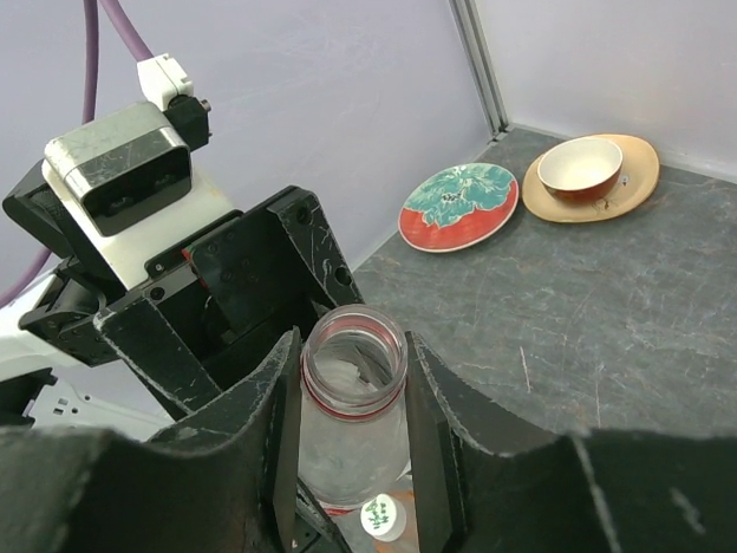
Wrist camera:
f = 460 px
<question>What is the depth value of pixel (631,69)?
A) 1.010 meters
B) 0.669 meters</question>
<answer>B</answer>
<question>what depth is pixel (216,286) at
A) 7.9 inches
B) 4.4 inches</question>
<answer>A</answer>
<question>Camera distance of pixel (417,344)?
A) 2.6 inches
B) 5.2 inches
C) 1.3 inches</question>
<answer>B</answer>
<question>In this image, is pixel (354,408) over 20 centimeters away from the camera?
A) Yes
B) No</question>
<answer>B</answer>
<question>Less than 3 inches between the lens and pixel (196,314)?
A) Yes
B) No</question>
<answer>B</answer>
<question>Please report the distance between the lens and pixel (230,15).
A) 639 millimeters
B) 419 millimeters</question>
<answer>A</answer>
